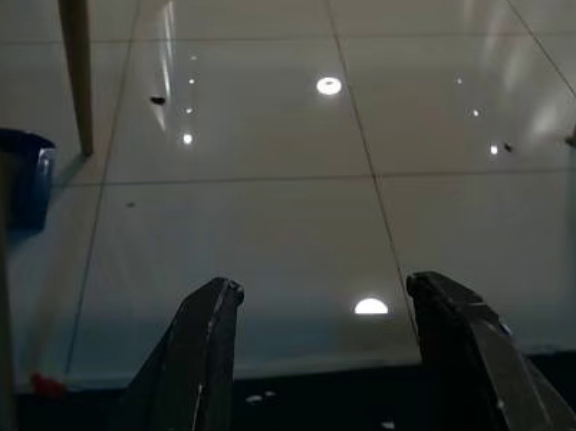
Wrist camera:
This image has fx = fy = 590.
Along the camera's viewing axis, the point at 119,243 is 110.8 cm out.
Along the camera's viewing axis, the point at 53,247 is 109.7 cm out.
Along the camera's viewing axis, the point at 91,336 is 97.4 cm out.
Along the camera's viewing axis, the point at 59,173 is 122.6 cm out.
